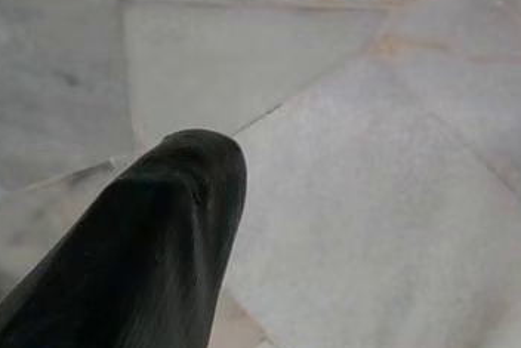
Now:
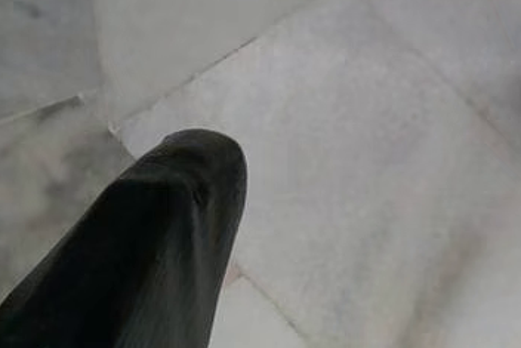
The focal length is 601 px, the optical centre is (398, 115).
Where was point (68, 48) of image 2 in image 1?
[102, 115]
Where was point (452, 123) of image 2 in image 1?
[473, 188]
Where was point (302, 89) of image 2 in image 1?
[326, 155]
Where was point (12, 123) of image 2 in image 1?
[46, 187]
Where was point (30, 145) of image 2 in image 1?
[62, 209]
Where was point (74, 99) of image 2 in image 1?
[106, 164]
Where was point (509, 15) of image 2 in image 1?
out of view
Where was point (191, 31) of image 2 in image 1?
[220, 99]
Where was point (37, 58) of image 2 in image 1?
[72, 124]
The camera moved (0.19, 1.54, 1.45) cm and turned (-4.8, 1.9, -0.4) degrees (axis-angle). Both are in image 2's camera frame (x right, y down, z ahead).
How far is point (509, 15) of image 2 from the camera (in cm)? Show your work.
Match in image 1: out of view, so can't triangulate
Depth by eye ~ 61.0 cm
